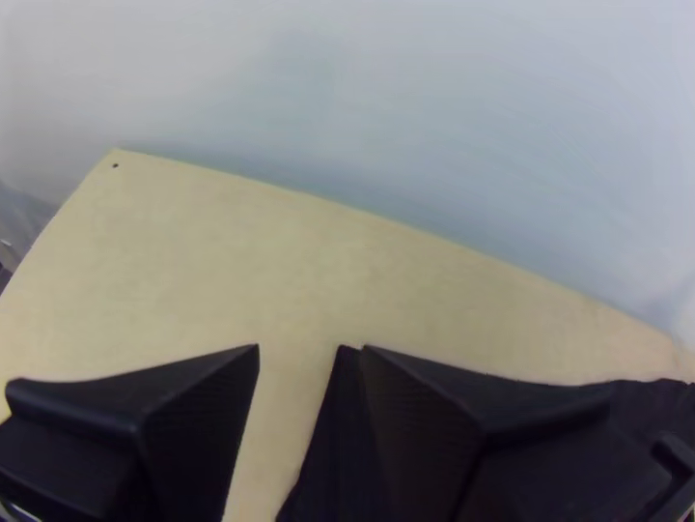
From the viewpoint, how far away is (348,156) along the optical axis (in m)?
0.309

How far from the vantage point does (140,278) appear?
220 mm

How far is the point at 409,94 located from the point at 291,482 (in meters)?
0.301

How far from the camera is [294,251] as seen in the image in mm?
271

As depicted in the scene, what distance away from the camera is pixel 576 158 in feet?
0.881

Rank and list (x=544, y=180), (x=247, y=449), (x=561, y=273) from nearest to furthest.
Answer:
(x=247, y=449) → (x=544, y=180) → (x=561, y=273)

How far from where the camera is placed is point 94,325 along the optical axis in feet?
0.617

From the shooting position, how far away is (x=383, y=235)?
30.6cm

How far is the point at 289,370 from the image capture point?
8.39 inches

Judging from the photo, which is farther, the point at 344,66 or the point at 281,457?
the point at 344,66

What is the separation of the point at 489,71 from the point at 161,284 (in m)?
0.312

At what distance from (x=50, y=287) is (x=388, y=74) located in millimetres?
330

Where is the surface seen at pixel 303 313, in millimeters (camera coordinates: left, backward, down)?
(32, -241, 39)

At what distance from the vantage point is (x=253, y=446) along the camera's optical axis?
17.8 centimetres

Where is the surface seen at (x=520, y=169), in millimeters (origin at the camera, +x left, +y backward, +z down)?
(-176, -294, -91)

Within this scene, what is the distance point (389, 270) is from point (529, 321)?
0.155 metres

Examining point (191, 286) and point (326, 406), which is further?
point (191, 286)

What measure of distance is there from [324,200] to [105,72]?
27.3cm

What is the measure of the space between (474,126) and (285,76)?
0.560ft

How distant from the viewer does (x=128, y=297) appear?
20.9cm

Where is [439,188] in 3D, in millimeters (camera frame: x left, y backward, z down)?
(-95, -325, -74)

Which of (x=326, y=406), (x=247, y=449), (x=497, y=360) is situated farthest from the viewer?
(x=497, y=360)

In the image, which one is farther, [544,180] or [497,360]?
[544,180]
